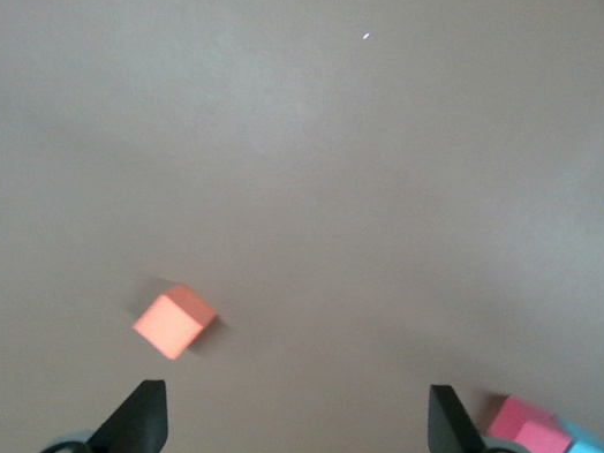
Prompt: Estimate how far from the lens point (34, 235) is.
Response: Roughly 24.6 inches

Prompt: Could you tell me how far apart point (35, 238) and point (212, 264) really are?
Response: Roughly 9.8 inches

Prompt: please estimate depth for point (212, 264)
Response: Roughly 23.6 inches

